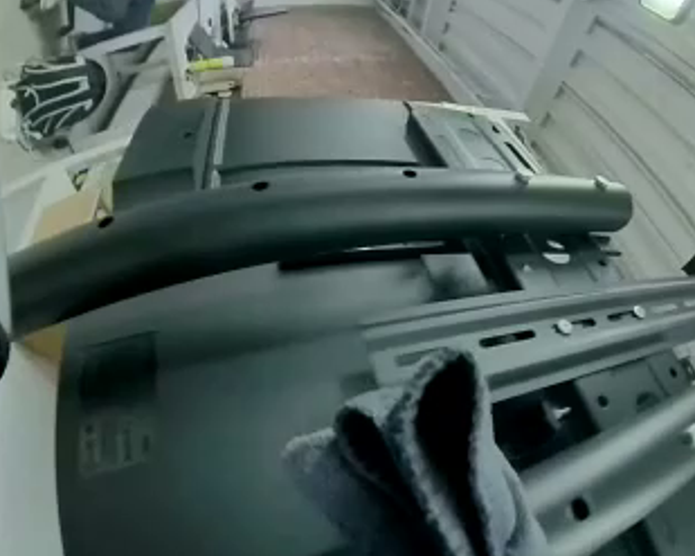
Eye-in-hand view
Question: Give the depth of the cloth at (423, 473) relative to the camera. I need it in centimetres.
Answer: About 6.2cm.

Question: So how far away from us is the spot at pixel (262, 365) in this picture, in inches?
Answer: About 9.3in.

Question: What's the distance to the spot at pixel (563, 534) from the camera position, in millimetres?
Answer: About 83mm.

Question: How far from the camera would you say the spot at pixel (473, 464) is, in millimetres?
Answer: About 63mm.

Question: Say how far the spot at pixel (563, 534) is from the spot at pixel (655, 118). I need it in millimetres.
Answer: About 2154mm.

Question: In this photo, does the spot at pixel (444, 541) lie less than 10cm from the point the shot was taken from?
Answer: Yes.

